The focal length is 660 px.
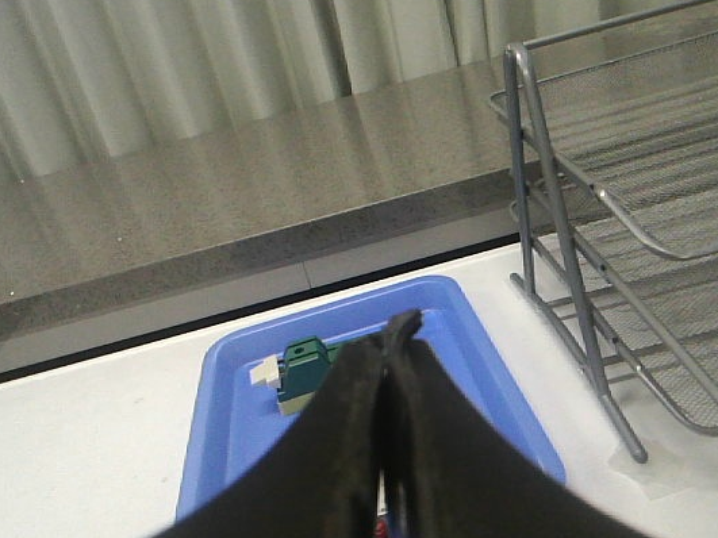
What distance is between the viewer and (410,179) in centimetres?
76.6

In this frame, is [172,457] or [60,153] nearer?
[172,457]

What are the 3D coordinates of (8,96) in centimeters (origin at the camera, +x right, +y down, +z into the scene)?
(-60.1, -29.7, 115.5)

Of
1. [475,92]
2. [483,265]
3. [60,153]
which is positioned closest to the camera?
[483,265]

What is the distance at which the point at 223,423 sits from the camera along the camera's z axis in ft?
1.928

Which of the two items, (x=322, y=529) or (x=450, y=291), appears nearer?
(x=322, y=529)

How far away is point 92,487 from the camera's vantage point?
582 millimetres

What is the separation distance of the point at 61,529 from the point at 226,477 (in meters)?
0.137

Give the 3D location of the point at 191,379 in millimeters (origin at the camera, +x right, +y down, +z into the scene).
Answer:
(-169, 110, 685)

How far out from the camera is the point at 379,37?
1142 mm

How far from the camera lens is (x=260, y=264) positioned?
0.751 metres

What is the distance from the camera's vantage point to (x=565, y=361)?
1.837ft

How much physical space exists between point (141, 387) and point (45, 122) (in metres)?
0.715

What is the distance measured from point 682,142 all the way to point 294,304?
1.442 ft

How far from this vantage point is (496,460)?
8.0 centimetres

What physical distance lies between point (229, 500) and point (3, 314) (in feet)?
2.526

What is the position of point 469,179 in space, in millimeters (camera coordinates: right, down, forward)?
(123, -100, 726)

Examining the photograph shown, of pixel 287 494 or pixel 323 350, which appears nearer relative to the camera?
pixel 287 494

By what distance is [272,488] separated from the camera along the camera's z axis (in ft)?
0.247

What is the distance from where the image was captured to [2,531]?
56.2 centimetres

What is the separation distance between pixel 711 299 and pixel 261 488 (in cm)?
56.4

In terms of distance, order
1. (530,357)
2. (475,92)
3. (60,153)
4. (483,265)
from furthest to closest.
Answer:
(60,153)
(475,92)
(483,265)
(530,357)

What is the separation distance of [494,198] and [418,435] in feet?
2.220
